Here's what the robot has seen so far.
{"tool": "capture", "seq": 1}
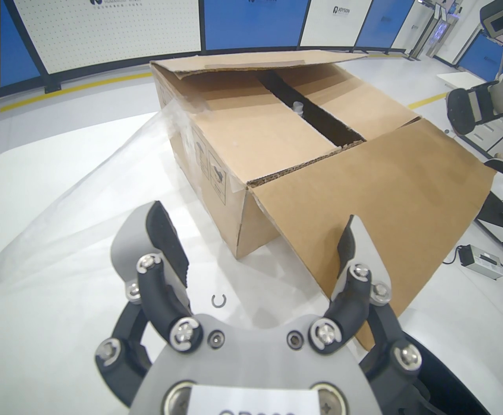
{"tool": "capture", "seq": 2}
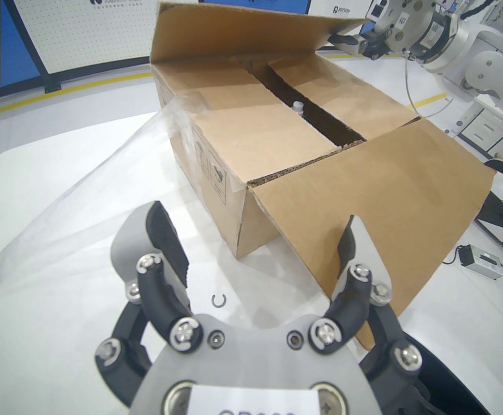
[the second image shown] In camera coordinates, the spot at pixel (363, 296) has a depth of 7.3 centimeters.
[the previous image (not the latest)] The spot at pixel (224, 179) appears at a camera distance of 16.6 centimeters.
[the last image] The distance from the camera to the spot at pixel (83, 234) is 25.9 centimeters.
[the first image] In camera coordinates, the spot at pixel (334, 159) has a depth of 16.6 centimeters.
